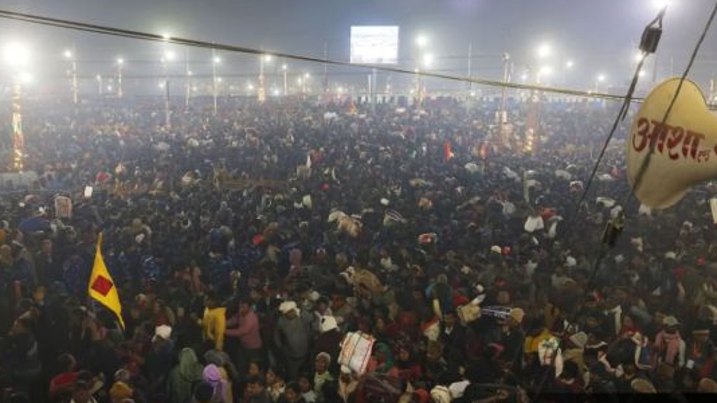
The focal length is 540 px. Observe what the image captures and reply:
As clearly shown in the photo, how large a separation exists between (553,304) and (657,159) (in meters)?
5.43

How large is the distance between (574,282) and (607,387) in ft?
9.25

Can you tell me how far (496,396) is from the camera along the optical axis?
5.41 meters

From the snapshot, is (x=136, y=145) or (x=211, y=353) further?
(x=136, y=145)

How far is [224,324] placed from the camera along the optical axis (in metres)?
6.90

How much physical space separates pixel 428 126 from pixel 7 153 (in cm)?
1922

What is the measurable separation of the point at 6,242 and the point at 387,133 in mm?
15597

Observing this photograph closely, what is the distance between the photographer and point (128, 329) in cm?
724

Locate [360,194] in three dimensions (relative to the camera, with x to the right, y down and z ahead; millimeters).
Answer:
(46, -182, 13152)

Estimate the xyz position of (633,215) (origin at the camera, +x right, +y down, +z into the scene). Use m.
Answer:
(6.13, 0.32, 12.05)

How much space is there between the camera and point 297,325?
675 centimetres

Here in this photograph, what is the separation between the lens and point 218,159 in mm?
19249

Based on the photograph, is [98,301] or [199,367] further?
[98,301]

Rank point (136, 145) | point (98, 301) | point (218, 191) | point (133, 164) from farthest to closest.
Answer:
point (136, 145)
point (133, 164)
point (218, 191)
point (98, 301)

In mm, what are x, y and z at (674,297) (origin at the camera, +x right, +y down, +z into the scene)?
(4925, 1496, 8409)

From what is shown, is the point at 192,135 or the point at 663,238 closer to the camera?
the point at 663,238

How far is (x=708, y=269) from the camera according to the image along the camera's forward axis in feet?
28.8

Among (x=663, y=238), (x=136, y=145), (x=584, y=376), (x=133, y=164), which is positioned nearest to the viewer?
(x=584, y=376)

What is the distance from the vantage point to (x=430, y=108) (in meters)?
33.2

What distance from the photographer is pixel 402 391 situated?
5509 millimetres

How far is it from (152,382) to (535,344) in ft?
15.0

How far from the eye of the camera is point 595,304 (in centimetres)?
740

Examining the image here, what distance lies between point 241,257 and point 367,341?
12.4 ft
